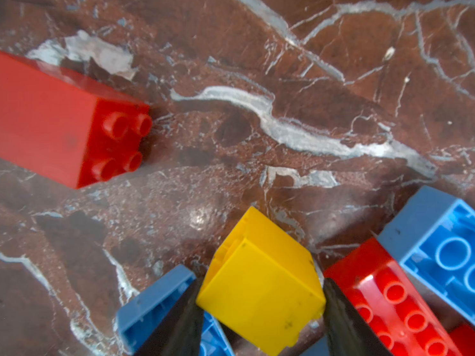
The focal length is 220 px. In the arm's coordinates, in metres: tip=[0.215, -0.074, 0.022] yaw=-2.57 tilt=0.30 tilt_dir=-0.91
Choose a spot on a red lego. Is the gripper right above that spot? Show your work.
Red lego: at (54, 121)
Spot straight below the gripper: (260, 293)
Error right in the image ≈ -0.067 m
Error up in the image ≈ 0.068 m
Image right, in the arm's axes = (cos(yaw), sin(yaw)) = (cos(-2.57), sin(-2.57)) = (-0.841, -0.541)
Image up, in the arm's axes = (-sin(yaw), cos(yaw)) = (0.541, -0.841)
Move = error right × image right + error up × image up = -0.067 × (-0.841, -0.541) + 0.068 × (0.541, -0.841) = (0.093, -0.021) m
New position = tip + move = (0.215, -0.074) + (0.093, -0.021) = (0.308, -0.095) m
Length of the move = √(0.093² + (-0.021)²) = 0.095 m
Lined up (within 0.02 m)? 0.095 ≥ 0.02, so no
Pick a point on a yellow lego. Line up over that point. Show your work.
Yellow lego: at (260, 292)
Spot straight below the gripper: (260, 293)
Error right in the image ≈ 0.001 m
Error up in the image ≈ 0.010 m
Image right, in the arm's axes = (cos(yaw), sin(yaw)) = (cos(-2.57), sin(-2.57)) = (-0.841, -0.541)
Image up, in the arm's axes = (-sin(yaw), cos(yaw)) = (0.541, -0.841)
Move = error right × image right + error up × image up = 0.001 × (-0.841, -0.541) + 0.010 × (0.541, -0.841) = (0.005, -0.009) m
New position = tip + move = (0.215, -0.074) + (0.005, -0.009) = (0.220, -0.083) m
Length of the move = √(0.005² + (-0.009)²) = 0.010 m
Lined up before moving (within 0.02 m)? 0.010 < 0.02, so yes
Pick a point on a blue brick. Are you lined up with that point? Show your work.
Blue brick: at (447, 246)
Spot straight below the gripper: (260, 293)
Error right in the image ≈ 0.076 m
Error up in the image ≈ 0.021 m
Image right, in the arm's axes = (cos(yaw), sin(yaw)) = (cos(-2.57), sin(-2.57)) = (-0.841, -0.541)
Image up, in the arm's axes = (-sin(yaw), cos(yaw)) = (0.541, -0.841)
Move = error right × image right + error up × image up = 0.076 × (-0.841, -0.541) + 0.021 × (0.541, -0.841) = (-0.053, -0.059) m
New position = tip + move = (0.215, -0.074) + (-0.053, -0.059) = (0.162, -0.133) m
Length of the move = √((-0.053)² + (-0.059)²) = 0.079 m
Lined up (within 0.02 m)? 0.079 ≥ 0.02, so no
